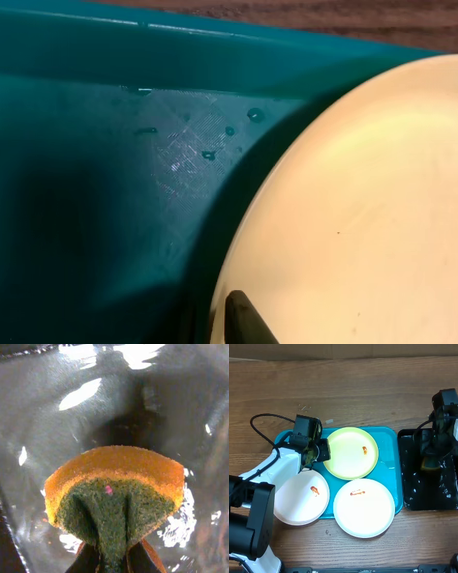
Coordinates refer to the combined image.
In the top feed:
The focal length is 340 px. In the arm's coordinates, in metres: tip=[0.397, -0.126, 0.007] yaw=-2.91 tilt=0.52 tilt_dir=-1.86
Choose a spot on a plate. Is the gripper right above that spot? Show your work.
Plate: pixel (395, 228)
Spot straight below the gripper: (202, 300)
Offset right in the image ≈ 0.072 m
Offset up in the image ≈ 0.020 m
Image right, in the arm's axes = (cos(yaw), sin(yaw)) = (cos(-2.91), sin(-2.91)) = (-0.973, -0.230)
Image up, in the arm's axes = (-sin(yaw), cos(yaw)) = (0.230, -0.973)
Move = offset right × image right + offset up × image up = 0.072 × (-0.973, -0.230) + 0.020 × (0.230, -0.973) = (-0.065, -0.036) m
Target = tip + move = (0.397, -0.126) + (-0.065, -0.036) = (0.332, -0.162) m
Length of the move = √((-0.065)² + (-0.036)²) = 0.074 m
Lined up (within 0.02 m)? 0.074 ≥ 0.02, so no
